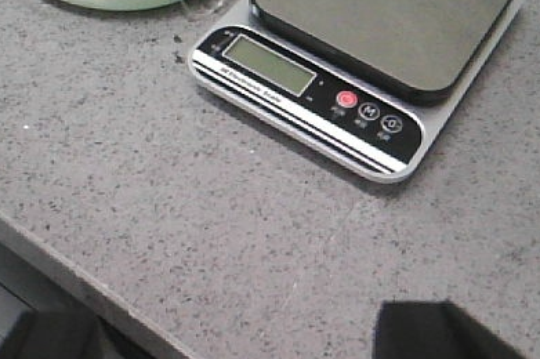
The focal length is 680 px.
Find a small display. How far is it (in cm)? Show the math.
Position in the image: (283, 72)
Opposite edges: (231, 44), (308, 85)
Size in the image = sqrt((308 - 231)^2 + (85 - 44)^2) = 87 px
Actual size: about 5.3 cm
Depth = focal length * actual size / size in the image = 680 * 5.3 / 87 = 41.4 cm
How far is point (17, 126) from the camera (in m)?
0.388
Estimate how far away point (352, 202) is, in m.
0.375
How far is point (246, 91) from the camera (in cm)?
38.7
